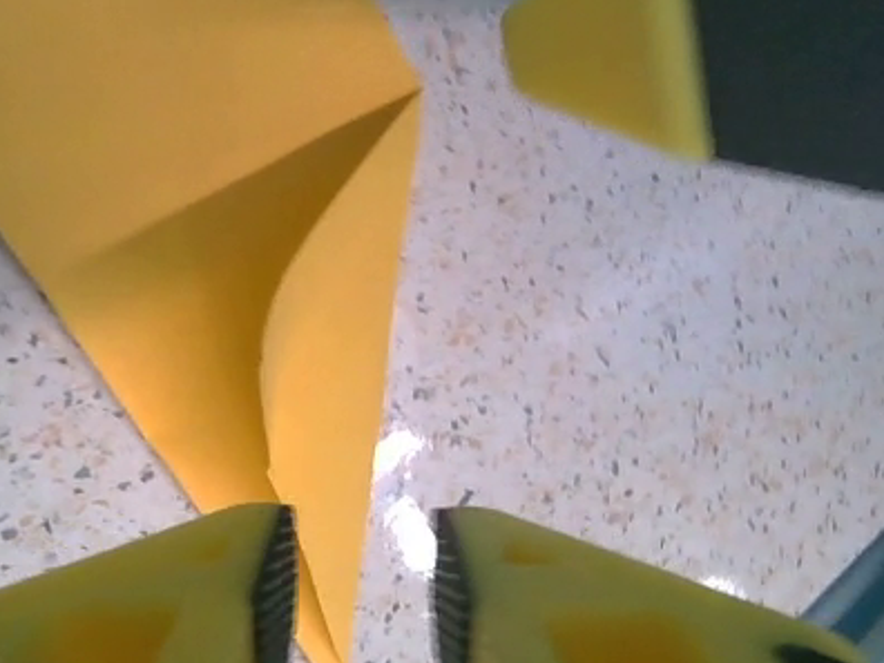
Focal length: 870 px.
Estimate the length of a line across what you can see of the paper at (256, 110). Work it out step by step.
Physical size ≈ 9.7 cm
Edge pixels: (29, 271), (385, 20)
Size in the image = √((385 − 29)² + (271 − 20)²) = 436 px
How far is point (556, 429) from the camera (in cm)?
22.3
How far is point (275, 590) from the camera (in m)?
0.08
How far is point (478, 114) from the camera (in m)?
0.21
